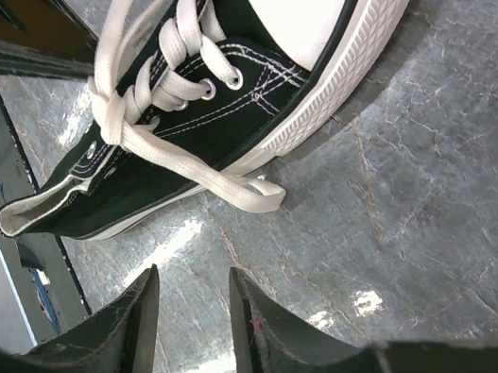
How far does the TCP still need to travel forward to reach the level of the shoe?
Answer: ~6.4 centimetres
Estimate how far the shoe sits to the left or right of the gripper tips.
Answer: 1.7 centimetres to the right
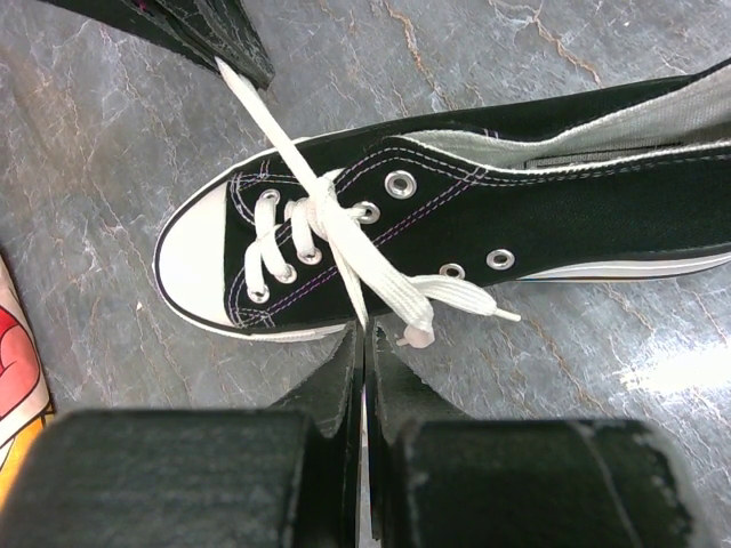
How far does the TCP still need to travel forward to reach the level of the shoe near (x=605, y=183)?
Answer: ~1.8 centimetres
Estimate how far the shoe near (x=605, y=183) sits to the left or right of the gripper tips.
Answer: 6.7 centimetres to the right
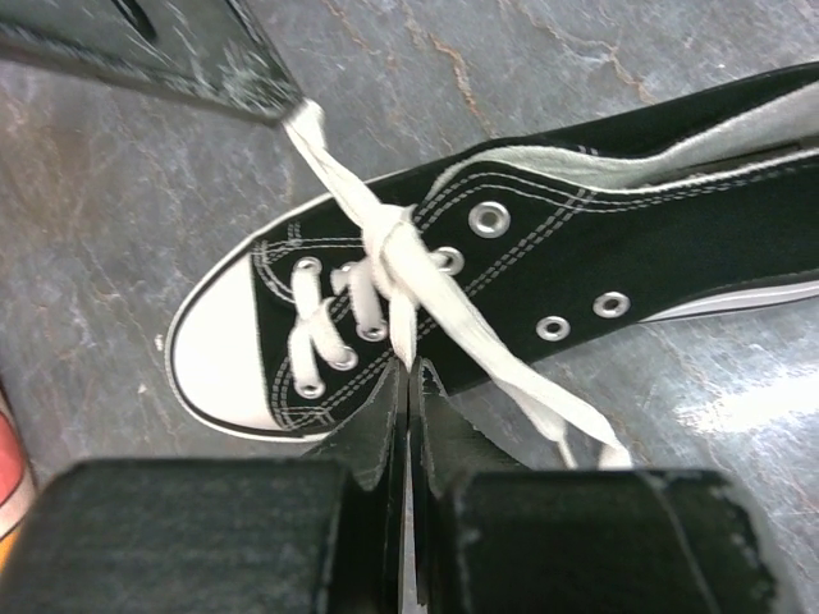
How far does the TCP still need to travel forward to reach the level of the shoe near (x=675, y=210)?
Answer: ~1.6 centimetres
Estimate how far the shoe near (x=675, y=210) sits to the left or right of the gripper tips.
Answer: 6.5 centimetres to the right
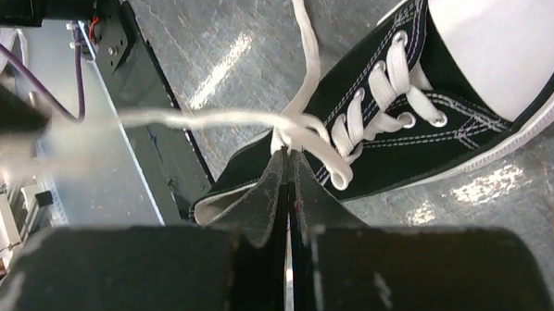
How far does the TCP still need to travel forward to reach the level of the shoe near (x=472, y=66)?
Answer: ~3.2 centimetres
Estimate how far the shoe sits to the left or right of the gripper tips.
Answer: 7.8 centimetres to the right
